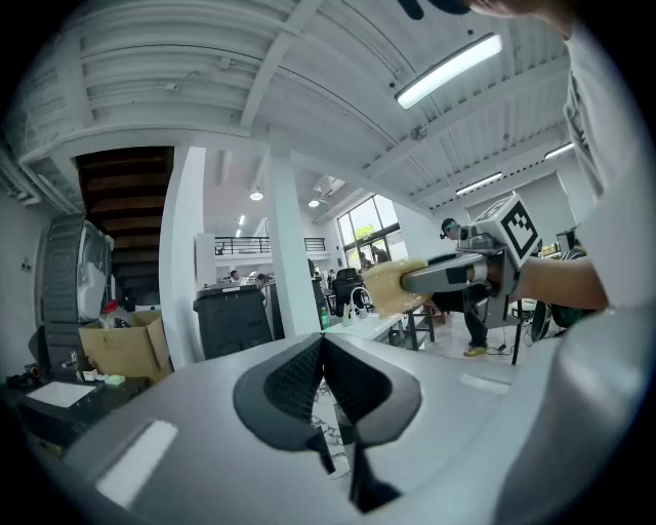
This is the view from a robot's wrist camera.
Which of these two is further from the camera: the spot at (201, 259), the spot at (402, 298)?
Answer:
the spot at (201, 259)
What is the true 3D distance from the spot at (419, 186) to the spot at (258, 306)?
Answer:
12.4 ft
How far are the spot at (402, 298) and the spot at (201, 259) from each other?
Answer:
7.7 ft
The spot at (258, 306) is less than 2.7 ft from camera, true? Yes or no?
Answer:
no
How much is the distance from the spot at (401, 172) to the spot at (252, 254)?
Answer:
18.5 ft
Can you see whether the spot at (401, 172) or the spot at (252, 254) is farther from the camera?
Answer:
the spot at (252, 254)
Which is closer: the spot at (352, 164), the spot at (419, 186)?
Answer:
the spot at (352, 164)
